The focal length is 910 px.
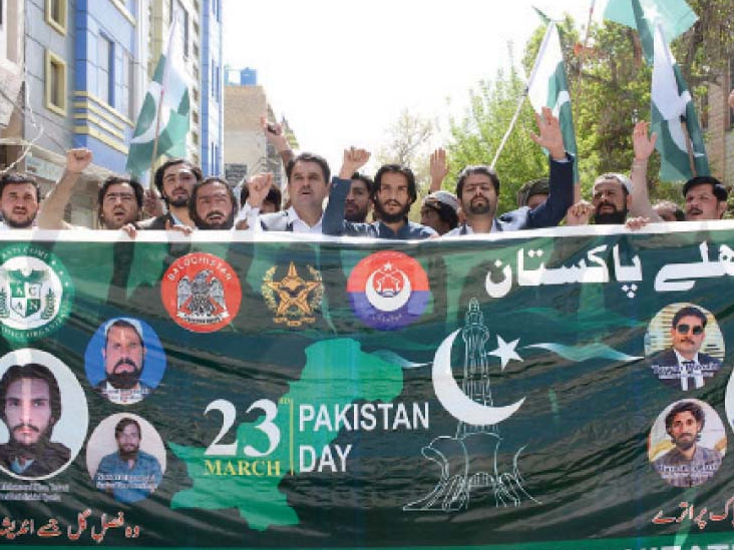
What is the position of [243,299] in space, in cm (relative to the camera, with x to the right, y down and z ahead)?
(-64, 13, 476)

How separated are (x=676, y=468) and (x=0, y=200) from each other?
4.13m

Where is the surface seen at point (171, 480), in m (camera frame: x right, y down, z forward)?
(-0.98, 1.03, 4.59)

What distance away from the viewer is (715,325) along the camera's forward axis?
4727 millimetres

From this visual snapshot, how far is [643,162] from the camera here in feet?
17.4

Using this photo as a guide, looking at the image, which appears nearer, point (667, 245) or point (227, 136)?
point (667, 245)

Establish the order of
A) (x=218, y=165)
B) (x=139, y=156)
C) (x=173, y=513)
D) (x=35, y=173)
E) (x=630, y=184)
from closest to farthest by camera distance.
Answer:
(x=173, y=513) → (x=630, y=184) → (x=139, y=156) → (x=35, y=173) → (x=218, y=165)

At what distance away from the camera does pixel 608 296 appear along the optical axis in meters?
4.76

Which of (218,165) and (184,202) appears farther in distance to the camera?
(218,165)

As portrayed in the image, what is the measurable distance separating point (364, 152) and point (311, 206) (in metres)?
0.69

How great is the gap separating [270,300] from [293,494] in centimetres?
100

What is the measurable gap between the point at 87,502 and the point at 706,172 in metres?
4.95

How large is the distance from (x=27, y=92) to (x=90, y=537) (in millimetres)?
13433

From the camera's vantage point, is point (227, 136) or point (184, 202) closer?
point (184, 202)

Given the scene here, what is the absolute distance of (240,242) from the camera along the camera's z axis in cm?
483

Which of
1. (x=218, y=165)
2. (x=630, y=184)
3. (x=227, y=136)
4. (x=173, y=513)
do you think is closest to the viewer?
(x=173, y=513)

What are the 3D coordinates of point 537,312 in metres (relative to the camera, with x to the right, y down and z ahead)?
(0.89, 0.19, 4.75)

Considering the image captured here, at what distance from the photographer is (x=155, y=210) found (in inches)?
290

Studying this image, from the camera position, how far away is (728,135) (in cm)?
2042

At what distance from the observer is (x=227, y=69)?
72.9 meters

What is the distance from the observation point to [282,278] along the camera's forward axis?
480 cm

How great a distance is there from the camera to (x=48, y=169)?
57.5 ft

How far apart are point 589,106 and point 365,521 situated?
54.4 ft
